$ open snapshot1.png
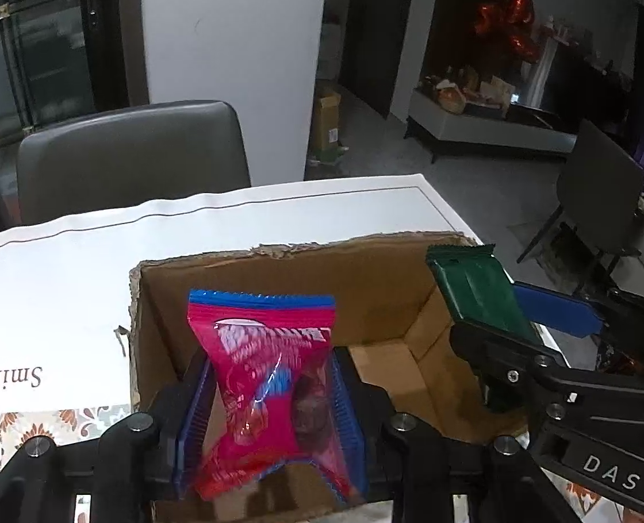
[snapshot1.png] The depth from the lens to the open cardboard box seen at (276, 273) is 22 centimetres.
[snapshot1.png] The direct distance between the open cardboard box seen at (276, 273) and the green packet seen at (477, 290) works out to 12 centimetres.
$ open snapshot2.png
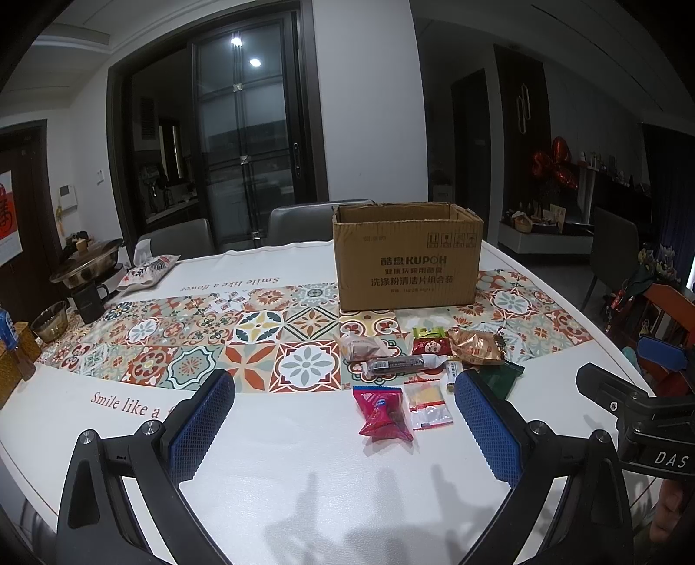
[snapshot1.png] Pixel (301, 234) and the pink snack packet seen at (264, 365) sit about 36 centimetres from each other.
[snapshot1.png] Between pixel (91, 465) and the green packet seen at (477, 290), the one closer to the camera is pixel (91, 465).
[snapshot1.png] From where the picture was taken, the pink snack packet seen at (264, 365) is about 10 centimetres away.
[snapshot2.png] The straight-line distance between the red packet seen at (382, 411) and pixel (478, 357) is 14 centimetres.
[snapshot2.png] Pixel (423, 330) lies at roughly 37 centimetres from the camera.
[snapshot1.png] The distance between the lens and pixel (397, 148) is 231 centimetres.
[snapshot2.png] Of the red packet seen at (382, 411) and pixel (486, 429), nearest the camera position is pixel (486, 429).
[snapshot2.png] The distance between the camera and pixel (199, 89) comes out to 114 centimetres.
